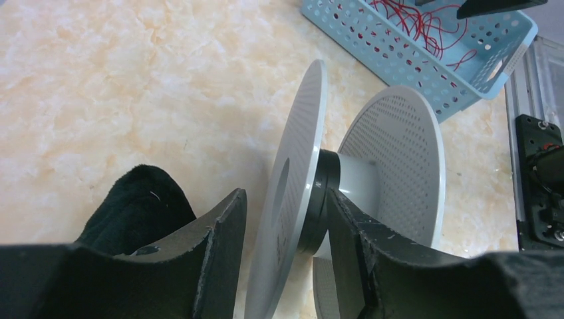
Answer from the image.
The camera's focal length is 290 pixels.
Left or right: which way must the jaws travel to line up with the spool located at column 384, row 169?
Right
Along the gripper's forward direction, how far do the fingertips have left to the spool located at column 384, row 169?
Around 37mm
